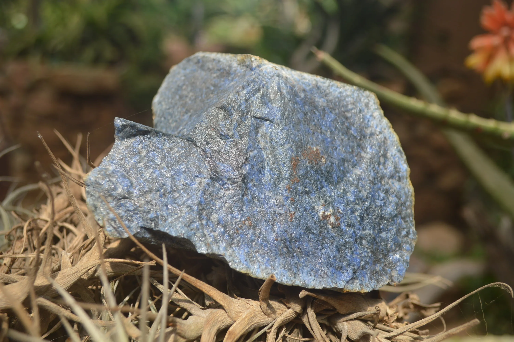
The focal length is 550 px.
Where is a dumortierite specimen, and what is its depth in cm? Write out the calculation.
Pixel: (265, 176)
Endpoints: (116, 140), (411, 212)
Apparent size = √((411 − 116)² + (212 − 140)²) = 304 px
Physical size ≈ 11.5 cm
Distance from the camera = focal length × physical size ÷ apparent size = 550 × 11.5 ÷ 304 = 20.8 cm
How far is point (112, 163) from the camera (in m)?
0.197
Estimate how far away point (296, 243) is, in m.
0.201
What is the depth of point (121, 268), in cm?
20.2
